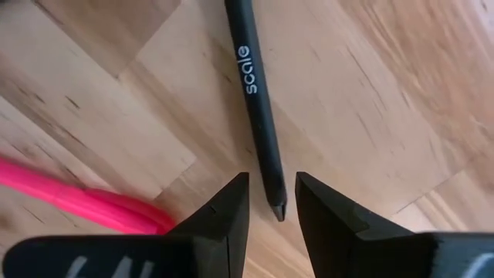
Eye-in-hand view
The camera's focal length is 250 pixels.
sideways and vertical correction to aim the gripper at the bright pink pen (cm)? Slide 9.0 centimetres to the left and 1.4 centimetres down.
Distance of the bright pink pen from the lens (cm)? The bright pink pen sits about 11.9 centimetres away.
